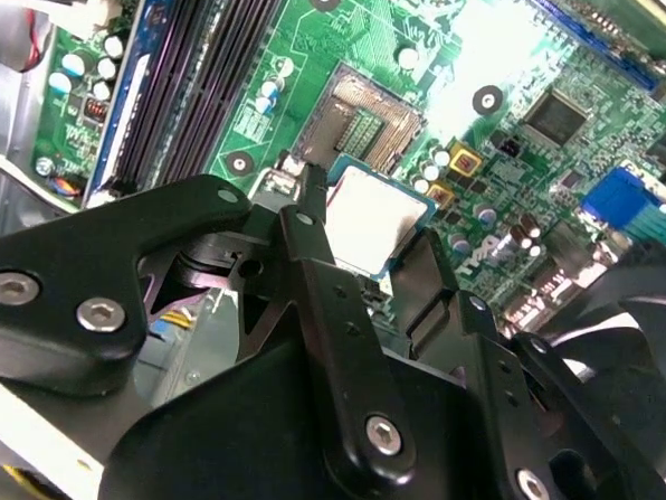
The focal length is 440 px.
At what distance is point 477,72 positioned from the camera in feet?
0.557

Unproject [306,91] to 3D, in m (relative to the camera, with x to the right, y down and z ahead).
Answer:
(-0.010, -0.063, 0.174)

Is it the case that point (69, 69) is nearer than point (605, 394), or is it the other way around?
point (605, 394)

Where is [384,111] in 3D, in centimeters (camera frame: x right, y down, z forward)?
(2.1, -5.5, 17.7)

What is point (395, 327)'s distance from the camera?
0.806 ft

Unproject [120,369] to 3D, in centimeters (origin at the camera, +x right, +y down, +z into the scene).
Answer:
(-3.1, 1.7, 6.4)

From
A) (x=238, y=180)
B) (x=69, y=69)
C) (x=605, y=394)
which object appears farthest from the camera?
(x=238, y=180)

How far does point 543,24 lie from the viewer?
16.0cm

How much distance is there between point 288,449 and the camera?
0.063 metres

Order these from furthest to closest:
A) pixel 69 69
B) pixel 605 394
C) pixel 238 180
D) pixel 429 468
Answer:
1. pixel 238 180
2. pixel 69 69
3. pixel 605 394
4. pixel 429 468

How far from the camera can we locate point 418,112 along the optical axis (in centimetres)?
17.6

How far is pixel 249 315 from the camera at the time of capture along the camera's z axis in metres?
0.111

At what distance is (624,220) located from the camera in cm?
17.6

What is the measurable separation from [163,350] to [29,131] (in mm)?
142

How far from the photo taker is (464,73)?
170 millimetres

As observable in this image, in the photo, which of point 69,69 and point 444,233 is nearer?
point 69,69

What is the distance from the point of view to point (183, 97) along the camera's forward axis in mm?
172

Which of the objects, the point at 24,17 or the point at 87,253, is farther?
the point at 24,17

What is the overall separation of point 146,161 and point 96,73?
37mm

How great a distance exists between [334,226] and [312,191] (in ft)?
0.074

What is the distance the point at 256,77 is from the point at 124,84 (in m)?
0.049

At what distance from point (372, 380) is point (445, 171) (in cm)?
13.9

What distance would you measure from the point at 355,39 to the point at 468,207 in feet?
0.292
